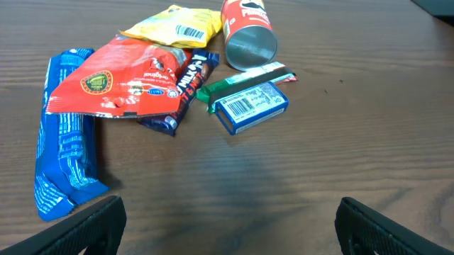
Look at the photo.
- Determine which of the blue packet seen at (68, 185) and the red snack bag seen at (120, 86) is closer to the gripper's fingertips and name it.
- the blue packet
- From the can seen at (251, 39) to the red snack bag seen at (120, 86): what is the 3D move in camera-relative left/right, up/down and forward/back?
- 5.1 inches to the left, 2.8 inches down, 2.7 inches back
